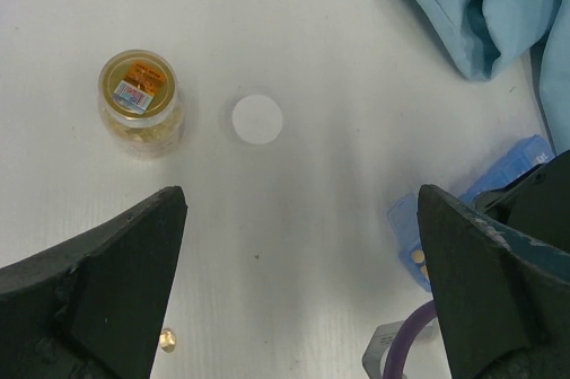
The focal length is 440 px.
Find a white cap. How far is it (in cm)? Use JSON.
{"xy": [256, 117], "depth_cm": 34.0}
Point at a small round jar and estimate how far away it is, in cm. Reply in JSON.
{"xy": [140, 100], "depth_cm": 22.8}
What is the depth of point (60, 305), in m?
0.073
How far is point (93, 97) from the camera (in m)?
0.311
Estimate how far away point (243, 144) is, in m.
0.333
